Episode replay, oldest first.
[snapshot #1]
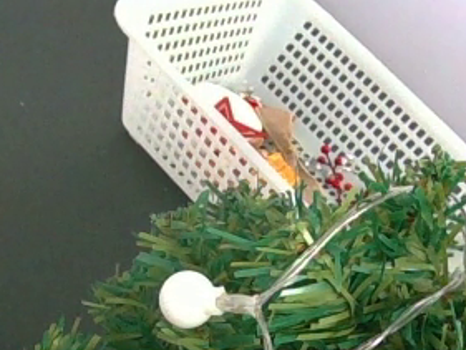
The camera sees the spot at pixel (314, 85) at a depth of 0.671 meters.
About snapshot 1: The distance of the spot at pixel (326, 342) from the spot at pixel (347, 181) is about 0.490 meters.
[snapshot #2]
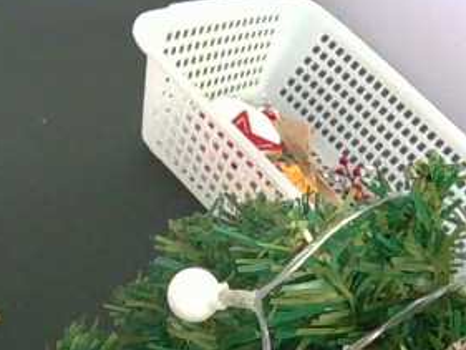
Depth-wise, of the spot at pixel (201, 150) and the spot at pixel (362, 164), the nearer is the spot at pixel (201, 150).
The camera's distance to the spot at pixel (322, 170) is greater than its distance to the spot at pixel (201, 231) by 0.439 meters.
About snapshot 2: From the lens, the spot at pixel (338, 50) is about 0.671 meters away.
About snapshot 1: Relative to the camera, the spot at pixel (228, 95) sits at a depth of 0.625 meters.
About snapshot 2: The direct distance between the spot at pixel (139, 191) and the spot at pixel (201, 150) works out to 0.065 meters.
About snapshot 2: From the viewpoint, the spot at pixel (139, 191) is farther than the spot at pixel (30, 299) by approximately 0.116 meters.
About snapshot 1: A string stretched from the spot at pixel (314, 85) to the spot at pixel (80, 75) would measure 0.232 meters.
